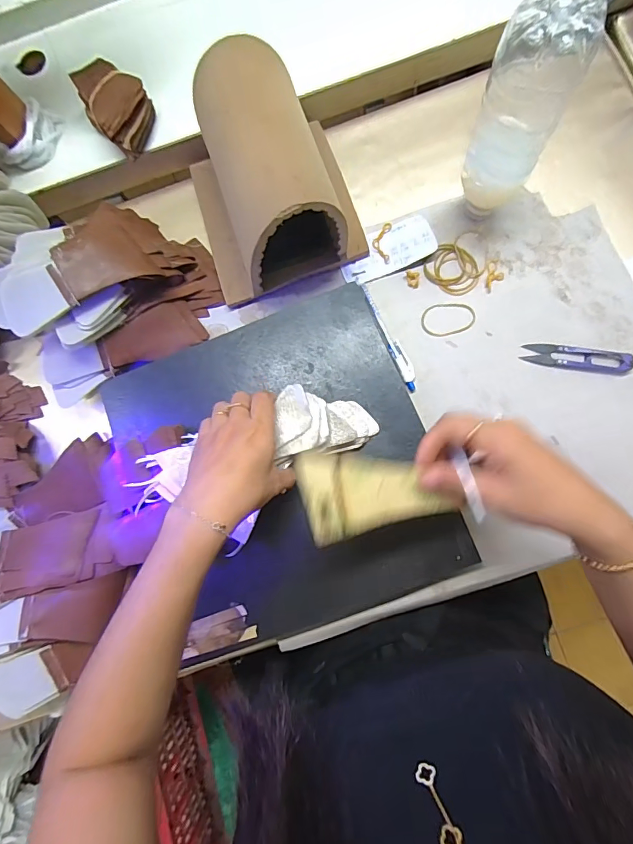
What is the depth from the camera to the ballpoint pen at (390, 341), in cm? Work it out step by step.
Edges: (364, 285), (416, 390)
Real size across the line of sight ~ 12.4 cm
Apparent size = sqrt((416 - 364)**2 + (390 - 285)**2) = 117 px
Focal length ~ 430 px
Distance from the camera = focal length * real size / apparent size = 430 * 12.4 / 117 = 45.6 cm
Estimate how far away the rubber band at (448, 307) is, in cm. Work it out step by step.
Edges: (420, 320), (475, 320)
Real size across the line of sight ~ 5.9 cm
Apparent size = 475 - 420 = 55 px
Distance from the camera = focal length * real size / apparent size = 430 * 5.9 / 55 = 46.1 cm
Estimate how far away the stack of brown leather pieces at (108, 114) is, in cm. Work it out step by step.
Edges: (92, 61), (142, 154)
Real size across the line of sight ~ 11.7 cm
Apparent size = sqrt((142 - 92)**2 + (154 - 61)**2) = 106 px
Distance from the camera = focal length * real size / apparent size = 430 * 11.7 / 106 = 47.5 cm
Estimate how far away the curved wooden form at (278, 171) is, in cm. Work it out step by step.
Edges: (213, 44), (303, 279)
Real size across the line of sight ~ 25.1 cm
Apparent size = sqrt((303 - 213)**2 + (279 - 44)**2) = 252 px
Distance from the camera = focal length * real size / apparent size = 430 * 25.1 / 252 = 42.8 cm
